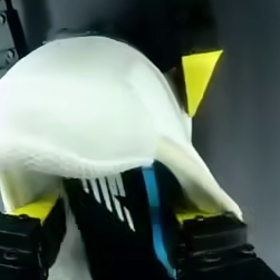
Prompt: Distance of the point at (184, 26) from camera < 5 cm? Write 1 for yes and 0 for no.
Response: 0

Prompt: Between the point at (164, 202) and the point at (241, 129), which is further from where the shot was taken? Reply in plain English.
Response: The point at (241, 129), by depth.

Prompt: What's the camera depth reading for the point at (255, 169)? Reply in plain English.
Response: Maybe 15.5 cm.

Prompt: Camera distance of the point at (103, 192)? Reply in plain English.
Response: Depth: 11.6 cm.

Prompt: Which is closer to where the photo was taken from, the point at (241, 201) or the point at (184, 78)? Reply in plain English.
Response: Going with the point at (184, 78).

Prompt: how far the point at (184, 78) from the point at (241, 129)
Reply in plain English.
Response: 6.4 cm or so.

